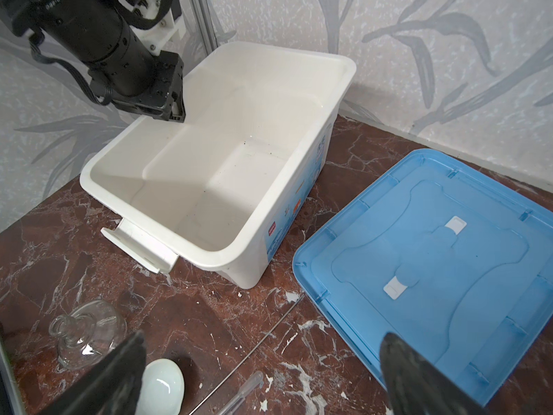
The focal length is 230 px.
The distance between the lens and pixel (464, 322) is 306 millimeters.
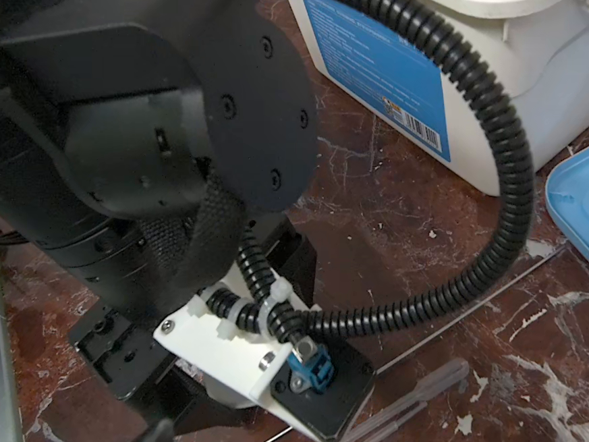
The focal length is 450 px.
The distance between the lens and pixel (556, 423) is 236 millimeters.
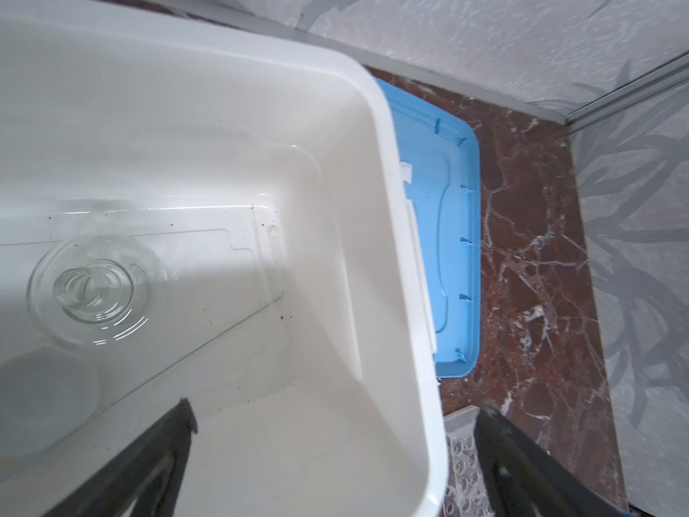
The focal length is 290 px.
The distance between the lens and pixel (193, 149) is 187 millimeters.
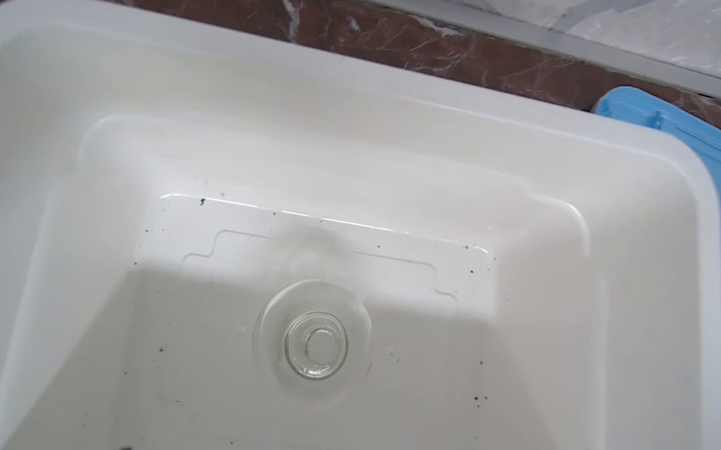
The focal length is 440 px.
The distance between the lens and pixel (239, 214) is 337 millimeters.
